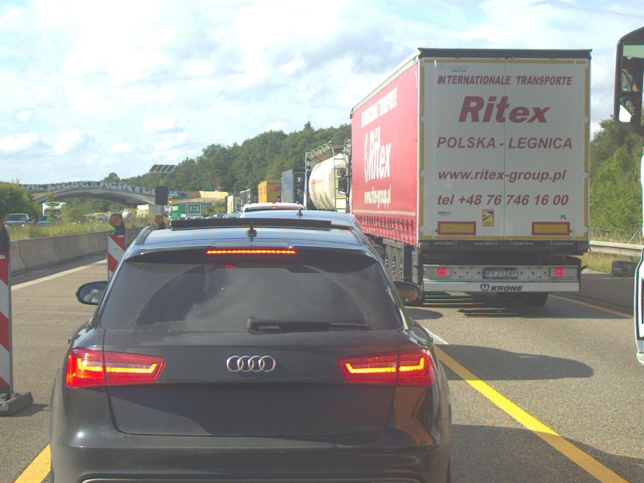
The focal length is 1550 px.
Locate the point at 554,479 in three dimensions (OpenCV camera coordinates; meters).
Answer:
(1.34, 1.36, 8.97)

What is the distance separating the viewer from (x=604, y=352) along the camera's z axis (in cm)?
1727

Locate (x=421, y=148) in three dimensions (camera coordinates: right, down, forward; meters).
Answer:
(1.55, -1.43, 24.05)

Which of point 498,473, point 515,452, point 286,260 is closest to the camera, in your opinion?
point 286,260

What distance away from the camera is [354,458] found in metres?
6.42

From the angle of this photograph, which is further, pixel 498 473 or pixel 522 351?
pixel 522 351

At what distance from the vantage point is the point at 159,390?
6.39 meters

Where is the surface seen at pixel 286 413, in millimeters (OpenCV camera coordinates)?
(-146, 703, 6364)

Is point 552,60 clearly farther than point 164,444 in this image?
Yes

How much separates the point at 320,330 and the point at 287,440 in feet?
2.19

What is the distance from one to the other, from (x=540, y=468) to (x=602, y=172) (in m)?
14.0

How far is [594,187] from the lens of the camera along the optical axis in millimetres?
22745

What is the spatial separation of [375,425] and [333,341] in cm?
39

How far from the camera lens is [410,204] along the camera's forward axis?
26.0 m

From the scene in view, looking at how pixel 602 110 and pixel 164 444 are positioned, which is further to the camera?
pixel 602 110

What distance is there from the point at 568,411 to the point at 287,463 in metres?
6.12

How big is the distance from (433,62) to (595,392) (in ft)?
33.0

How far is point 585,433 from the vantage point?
10.9 m

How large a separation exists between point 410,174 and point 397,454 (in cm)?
1969

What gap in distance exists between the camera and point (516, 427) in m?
11.3

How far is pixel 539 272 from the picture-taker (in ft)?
75.4

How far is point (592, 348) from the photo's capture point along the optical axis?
58.8 ft

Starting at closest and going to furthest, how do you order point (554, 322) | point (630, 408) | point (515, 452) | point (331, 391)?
point (331, 391) → point (515, 452) → point (630, 408) → point (554, 322)
